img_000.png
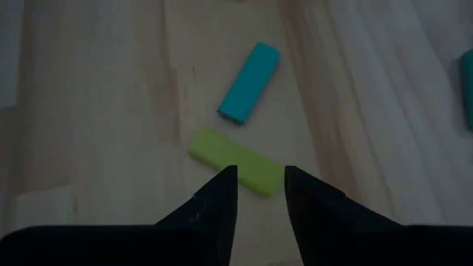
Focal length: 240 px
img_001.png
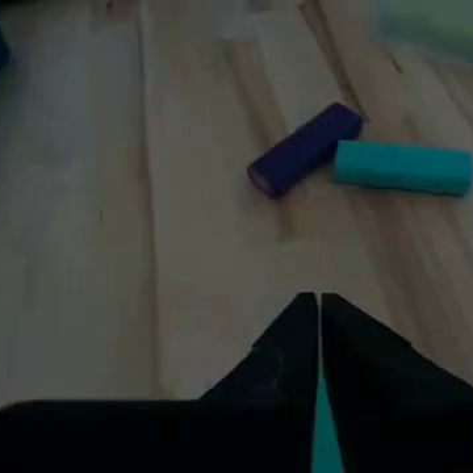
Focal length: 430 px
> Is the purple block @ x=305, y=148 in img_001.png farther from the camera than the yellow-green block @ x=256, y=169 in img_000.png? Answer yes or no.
yes
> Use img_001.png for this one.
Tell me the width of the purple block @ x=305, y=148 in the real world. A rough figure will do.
3 cm
